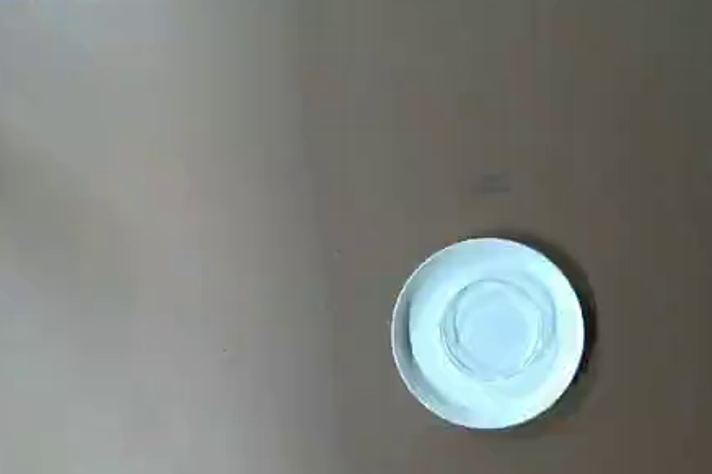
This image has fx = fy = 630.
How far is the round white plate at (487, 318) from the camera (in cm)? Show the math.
Physical size ≈ 18.6 cm
Edge pixels: (391, 333), (584, 333)
Size in the image = 584 - 391 = 193 px
Distance = focal length · physical size / size in the image = 630 · 18.6 / 193 = 60.7 cm
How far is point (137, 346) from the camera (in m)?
0.656
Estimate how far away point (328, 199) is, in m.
0.628
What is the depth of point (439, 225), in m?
0.622
